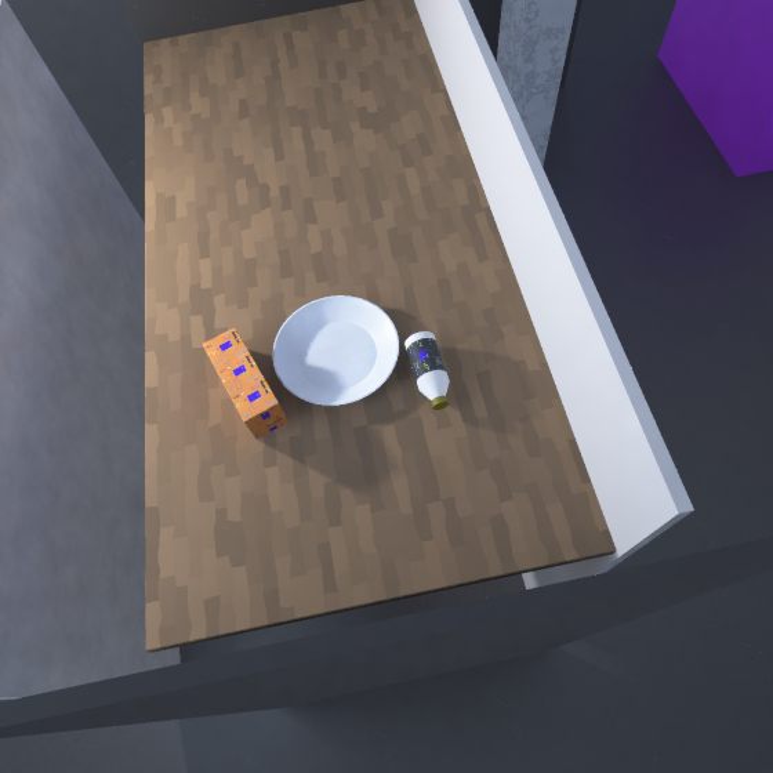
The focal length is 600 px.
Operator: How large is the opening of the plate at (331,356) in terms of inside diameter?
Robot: 24.1 centimetres.
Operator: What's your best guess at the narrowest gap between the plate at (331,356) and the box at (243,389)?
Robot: 2.4 centimetres.
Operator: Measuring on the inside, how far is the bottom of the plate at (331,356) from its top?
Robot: 2.7 centimetres.
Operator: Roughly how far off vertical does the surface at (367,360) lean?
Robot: 89 deg.
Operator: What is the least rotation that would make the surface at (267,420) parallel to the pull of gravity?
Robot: 0 deg.
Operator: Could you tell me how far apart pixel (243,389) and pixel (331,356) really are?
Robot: 19.7 centimetres.
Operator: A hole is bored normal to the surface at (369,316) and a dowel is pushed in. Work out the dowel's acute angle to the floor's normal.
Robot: 32 deg.
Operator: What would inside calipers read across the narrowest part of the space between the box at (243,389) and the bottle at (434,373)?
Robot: 25.1 centimetres.
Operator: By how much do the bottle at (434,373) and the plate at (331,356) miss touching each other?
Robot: 1.2 centimetres.
